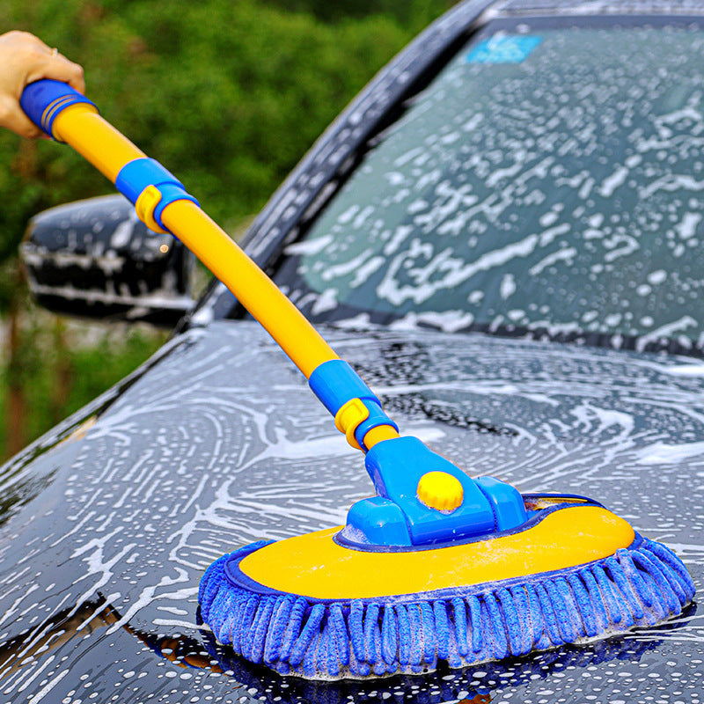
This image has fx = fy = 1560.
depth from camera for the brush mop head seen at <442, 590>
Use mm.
around 922 mm

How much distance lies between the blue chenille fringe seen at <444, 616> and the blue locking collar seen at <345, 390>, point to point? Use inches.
around 8.4 in

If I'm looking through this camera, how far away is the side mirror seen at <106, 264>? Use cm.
around 164.5 cm

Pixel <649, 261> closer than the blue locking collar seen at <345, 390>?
no

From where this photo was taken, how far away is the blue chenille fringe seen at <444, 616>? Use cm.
around 91.2 cm

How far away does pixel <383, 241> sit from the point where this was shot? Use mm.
around 1583 mm

